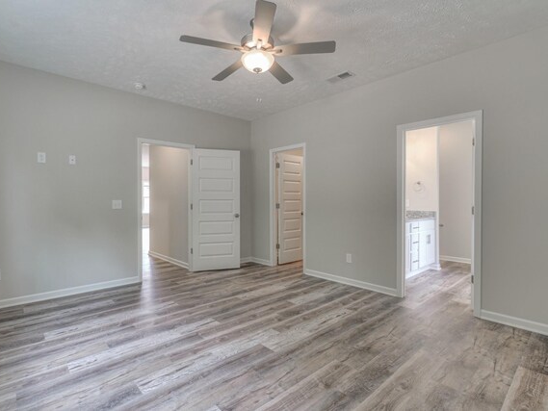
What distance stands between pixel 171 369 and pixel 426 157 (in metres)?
5.32

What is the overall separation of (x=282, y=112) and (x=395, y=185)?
93.3 inches

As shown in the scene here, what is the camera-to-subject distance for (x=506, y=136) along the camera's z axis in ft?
9.50

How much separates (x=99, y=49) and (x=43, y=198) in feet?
6.18

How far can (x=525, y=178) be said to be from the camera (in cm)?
280

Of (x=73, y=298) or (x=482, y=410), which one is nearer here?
(x=482, y=410)

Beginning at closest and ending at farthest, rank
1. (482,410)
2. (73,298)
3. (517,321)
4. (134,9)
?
1. (482,410)
2. (134,9)
3. (517,321)
4. (73,298)

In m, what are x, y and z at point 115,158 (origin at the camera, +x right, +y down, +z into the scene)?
(-2.22, -0.66, 3.98)

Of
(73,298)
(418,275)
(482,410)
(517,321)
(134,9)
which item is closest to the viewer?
(482,410)

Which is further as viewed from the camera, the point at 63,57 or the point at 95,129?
the point at 95,129

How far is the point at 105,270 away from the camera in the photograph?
12.8ft

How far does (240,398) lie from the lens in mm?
1801

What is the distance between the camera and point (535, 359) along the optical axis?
2303mm

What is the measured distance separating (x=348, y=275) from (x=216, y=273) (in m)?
2.10

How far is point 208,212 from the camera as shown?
498 cm

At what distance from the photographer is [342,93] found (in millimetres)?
4194

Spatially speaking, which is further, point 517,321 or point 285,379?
point 517,321

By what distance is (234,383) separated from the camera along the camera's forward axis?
194cm

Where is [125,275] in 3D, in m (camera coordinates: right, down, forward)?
(-2.12, 1.00, 4.08)

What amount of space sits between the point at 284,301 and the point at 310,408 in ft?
5.82

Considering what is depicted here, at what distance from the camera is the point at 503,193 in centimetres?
292

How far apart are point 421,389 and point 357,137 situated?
3.02 metres

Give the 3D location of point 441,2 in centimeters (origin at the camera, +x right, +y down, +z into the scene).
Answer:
(130, -159, 233)
